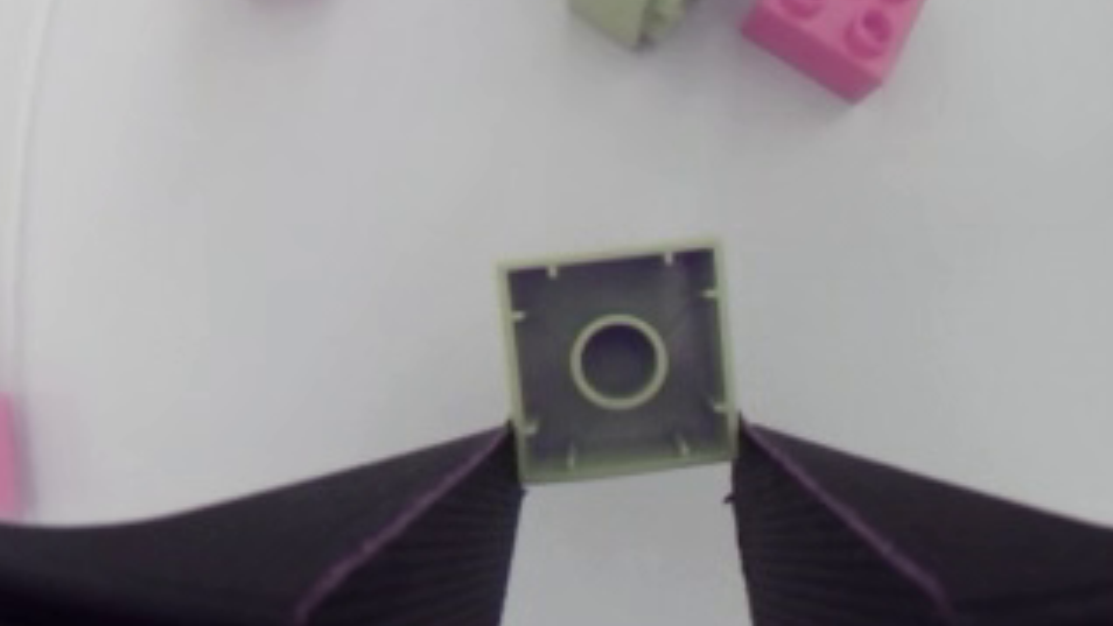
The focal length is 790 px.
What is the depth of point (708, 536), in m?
0.161
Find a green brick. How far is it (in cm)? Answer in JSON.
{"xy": [614, 365], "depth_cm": 10.7}
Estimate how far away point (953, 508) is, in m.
0.065
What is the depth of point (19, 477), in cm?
15.1
